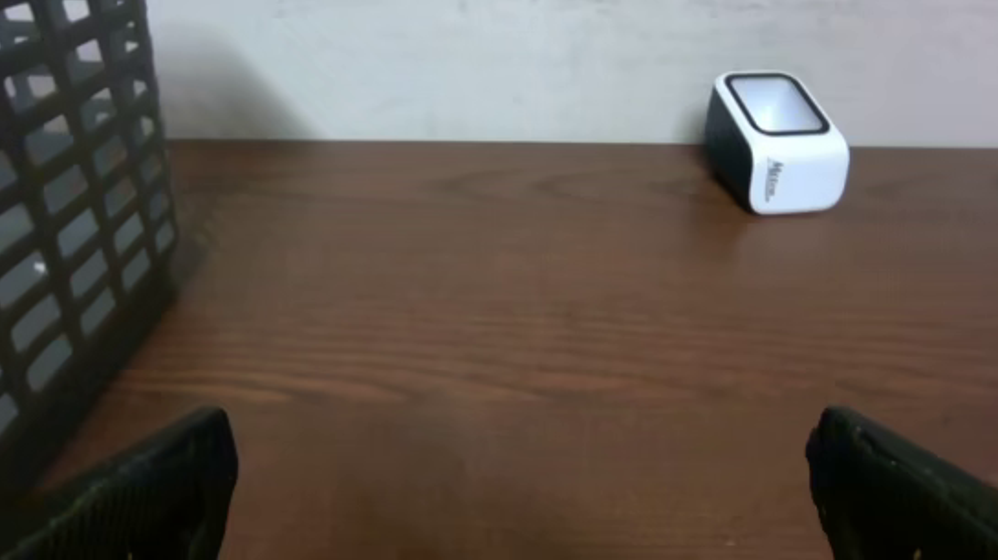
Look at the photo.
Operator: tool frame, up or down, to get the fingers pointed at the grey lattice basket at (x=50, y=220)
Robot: It's down in the gripper's frame.
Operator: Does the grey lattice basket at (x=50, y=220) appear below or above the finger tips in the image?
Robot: In the image, the grey lattice basket at (x=50, y=220) is above the finger tips.
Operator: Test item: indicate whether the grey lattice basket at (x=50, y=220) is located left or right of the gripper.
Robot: My answer: left.
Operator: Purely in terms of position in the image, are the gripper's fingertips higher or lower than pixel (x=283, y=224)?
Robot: In the image, the gripper's fingertips appear lower than pixel (x=283, y=224).
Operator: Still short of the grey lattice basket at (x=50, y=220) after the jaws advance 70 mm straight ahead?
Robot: yes
